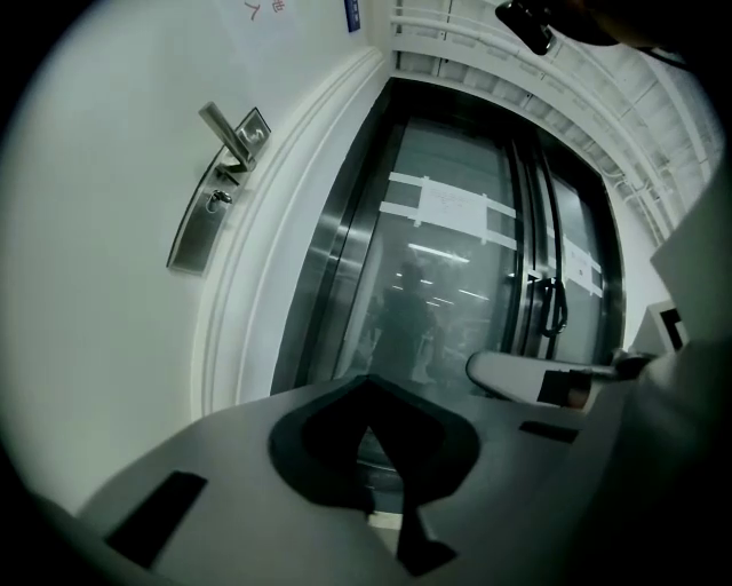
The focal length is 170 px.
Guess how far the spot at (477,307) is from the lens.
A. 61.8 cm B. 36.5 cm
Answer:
A
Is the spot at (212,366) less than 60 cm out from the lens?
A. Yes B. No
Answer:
A
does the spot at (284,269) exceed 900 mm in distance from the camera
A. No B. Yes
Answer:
A
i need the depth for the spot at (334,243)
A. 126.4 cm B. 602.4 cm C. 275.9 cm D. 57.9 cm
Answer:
D
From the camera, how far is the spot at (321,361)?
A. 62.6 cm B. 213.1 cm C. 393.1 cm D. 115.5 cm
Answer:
A
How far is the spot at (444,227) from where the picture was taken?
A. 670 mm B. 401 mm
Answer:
A
